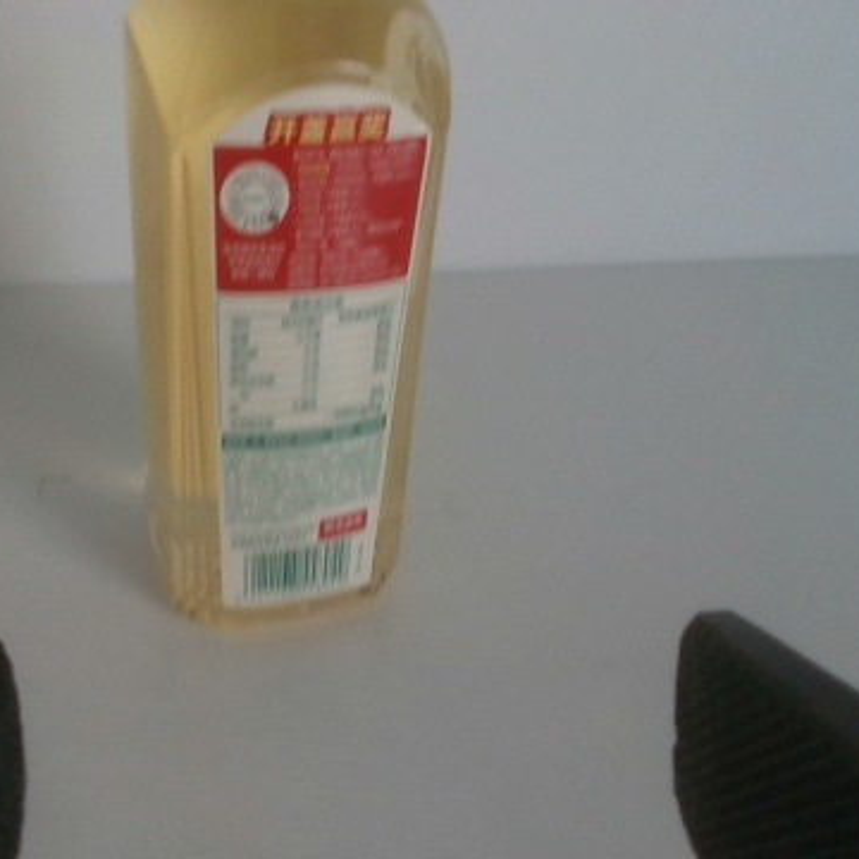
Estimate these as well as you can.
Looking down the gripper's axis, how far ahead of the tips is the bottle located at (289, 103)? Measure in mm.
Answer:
104
